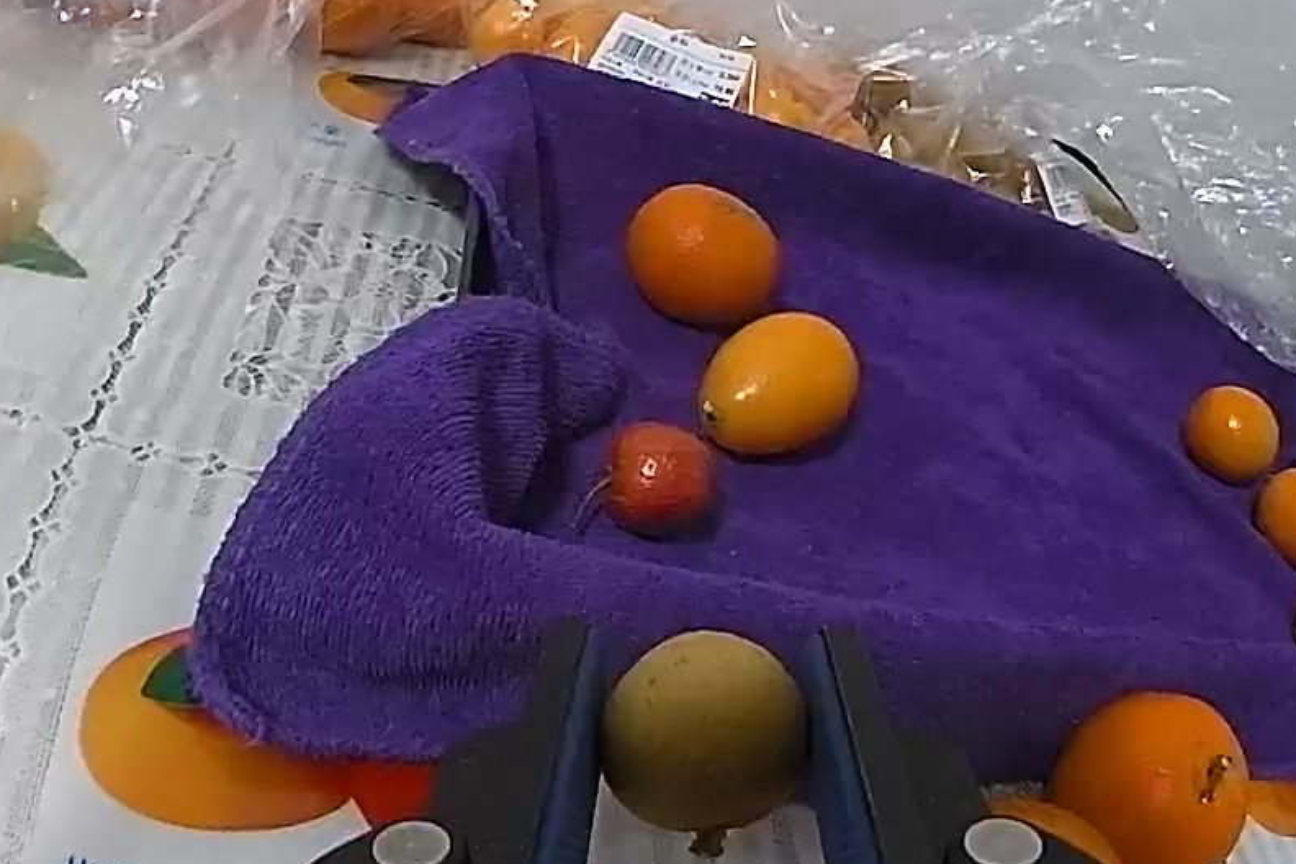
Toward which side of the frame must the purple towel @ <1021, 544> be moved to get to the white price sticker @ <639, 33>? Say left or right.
Left

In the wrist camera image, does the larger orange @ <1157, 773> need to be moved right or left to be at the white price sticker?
Left

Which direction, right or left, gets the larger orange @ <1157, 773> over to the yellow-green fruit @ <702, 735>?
Left

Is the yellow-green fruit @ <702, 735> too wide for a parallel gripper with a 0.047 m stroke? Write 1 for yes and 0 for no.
0

